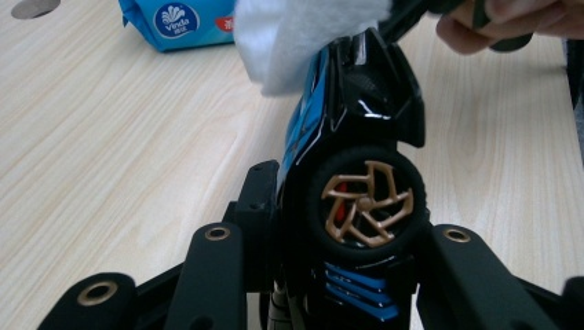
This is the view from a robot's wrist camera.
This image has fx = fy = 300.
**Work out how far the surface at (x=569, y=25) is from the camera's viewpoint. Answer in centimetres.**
15.9

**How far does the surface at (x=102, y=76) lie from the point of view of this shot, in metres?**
0.257

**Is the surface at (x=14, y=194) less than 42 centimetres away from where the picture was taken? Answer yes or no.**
Yes

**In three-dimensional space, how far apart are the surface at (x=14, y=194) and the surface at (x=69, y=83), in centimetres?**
10.6

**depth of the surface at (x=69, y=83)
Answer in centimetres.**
25.4

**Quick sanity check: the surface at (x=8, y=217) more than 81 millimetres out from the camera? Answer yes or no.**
Yes

